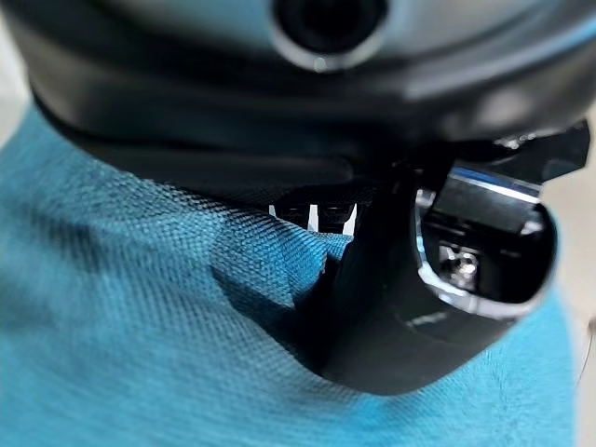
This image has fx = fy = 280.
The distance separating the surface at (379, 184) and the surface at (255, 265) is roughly 4.0 centimetres.
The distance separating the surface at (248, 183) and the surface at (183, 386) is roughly 5.7 centimetres.
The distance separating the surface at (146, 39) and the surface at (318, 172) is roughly 4.1 centimetres.
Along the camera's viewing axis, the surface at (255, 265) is 7.9 centimetres out.
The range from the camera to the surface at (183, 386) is 7.6 centimetres.
